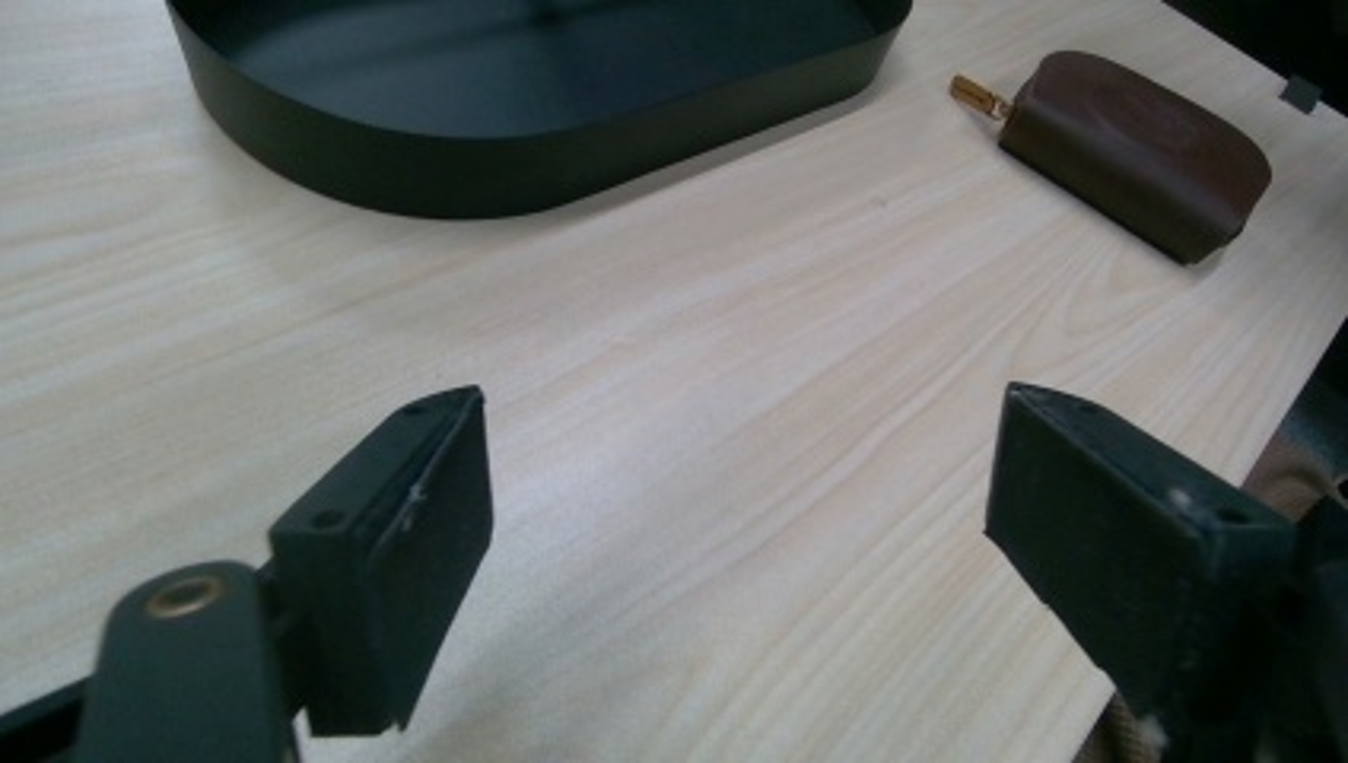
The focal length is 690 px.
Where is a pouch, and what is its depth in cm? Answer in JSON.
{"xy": [1139, 147], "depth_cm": 27.7}
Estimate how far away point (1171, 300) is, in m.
0.268
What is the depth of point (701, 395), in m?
0.185
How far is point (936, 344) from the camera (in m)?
0.219
